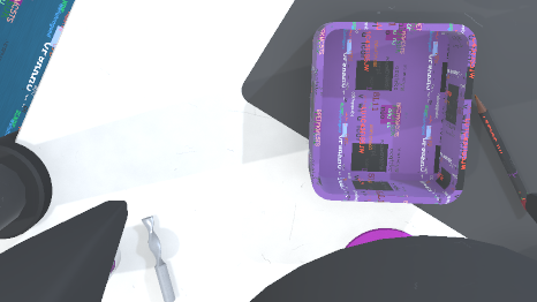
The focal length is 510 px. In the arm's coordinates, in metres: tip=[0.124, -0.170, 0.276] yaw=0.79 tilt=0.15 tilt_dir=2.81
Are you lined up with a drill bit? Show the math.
Drill bit: at (160, 264)
Spot straight below the gripper: (290, 76)
Offset right in the picture ~ -0.122 m
Offset up in the picture ~ -0.176 m
Picture right, in the arm's axes = (cos(yaw), sin(yaw)) = (cos(0.79), sin(0.79)) = (0.704, 0.710)
Picture up, in the arm's axes = (-sin(yaw), cos(yaw)) = (-0.710, 0.704)
Move = offset right * picture right + offset up * picture up = -0.122 * (0.704, 0.710) + (-0.176) * (-0.710, 0.704) = (0.039, -0.211) m
Target = tip + move = (0.124, -0.170) + (0.039, -0.211) = (0.163, -0.381) m
Length of the move = sqrt(0.039**2 + (-0.211)**2) = 0.215 m
Lined up (within 0.02 m)? 0.215 >= 0.02, so no
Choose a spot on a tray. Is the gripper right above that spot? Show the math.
Tray: at (391, 111)
Spot straight below the gripper: (290, 76)
Offset right in the picture ~ 0.088 m
Offset up in the picture ~ -0.032 m
Picture right, in the arm's axes = (cos(yaw), sin(yaw)) = (cos(0.79), sin(0.79)) = (0.704, 0.710)
Picture up, in the arm's axes = (-sin(yaw), cos(yaw)) = (-0.710, 0.704)
Move = offset right * picture right + offset up * picture up = 0.088 * (0.704, 0.710) + (-0.032) * (-0.710, 0.704) = (0.085, 0.040) m
Target = tip + move = (0.124, -0.170) + (0.085, 0.040) = (0.209, -0.130) m
Length of the move = sqrt(0.085**2 + 0.040**2) = 0.094 m
Lined up (within 0.02 m)? 0.094 >= 0.02, so no
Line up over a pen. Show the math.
Pen: at (501, 151)
Spot straight below the gripper: (290, 76)
Offset right in the picture ~ 0.184 m
Offset up in the picture ~ -0.067 m
Picture right, in the arm's axes = (cos(yaw), sin(yaw)) = (cos(0.79), sin(0.79)) = (0.704, 0.710)
Picture up, in the arm's axes = (-sin(yaw), cos(yaw)) = (-0.710, 0.704)
Move = offset right * picture right + offset up * picture up = 0.184 * (0.704, 0.710) + (-0.067) * (-0.710, 0.704) = (0.177, 0.083) m
Target = tip + move = (0.124, -0.170) + (0.177, 0.083) = (0.301, -0.087) m
Length of the move = sqrt(0.177**2 + 0.083**2) = 0.195 m
Lined up to begin with (within 0.02 m)? 0.195 >= 0.02, so no
